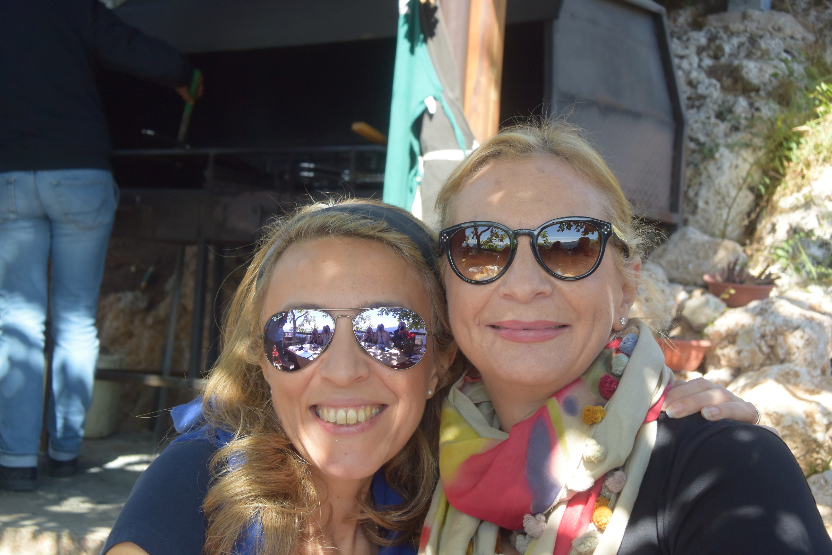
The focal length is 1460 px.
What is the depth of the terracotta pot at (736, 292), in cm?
405.0
